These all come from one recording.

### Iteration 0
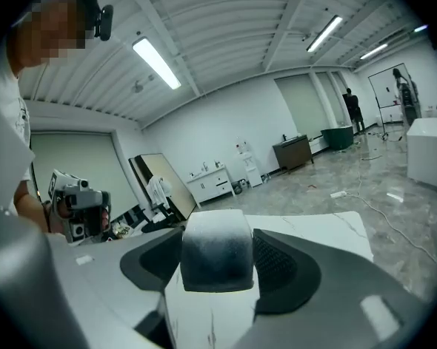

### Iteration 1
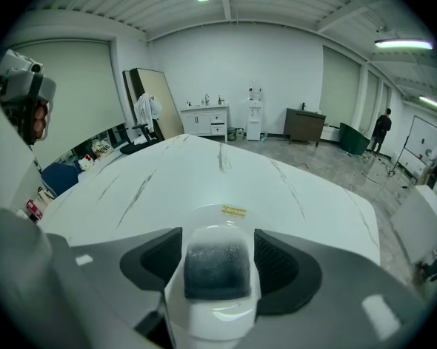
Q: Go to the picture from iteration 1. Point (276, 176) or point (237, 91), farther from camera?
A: point (237, 91)
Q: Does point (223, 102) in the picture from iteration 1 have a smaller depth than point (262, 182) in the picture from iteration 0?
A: yes
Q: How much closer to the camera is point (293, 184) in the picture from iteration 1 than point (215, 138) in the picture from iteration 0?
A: 9.5ft
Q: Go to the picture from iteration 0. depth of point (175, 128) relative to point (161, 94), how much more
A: approx. 2.8ft
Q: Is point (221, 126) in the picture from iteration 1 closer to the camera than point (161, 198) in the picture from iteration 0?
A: no
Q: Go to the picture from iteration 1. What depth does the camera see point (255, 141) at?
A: approx. 8.5ft
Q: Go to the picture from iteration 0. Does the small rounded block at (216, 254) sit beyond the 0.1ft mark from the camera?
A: yes
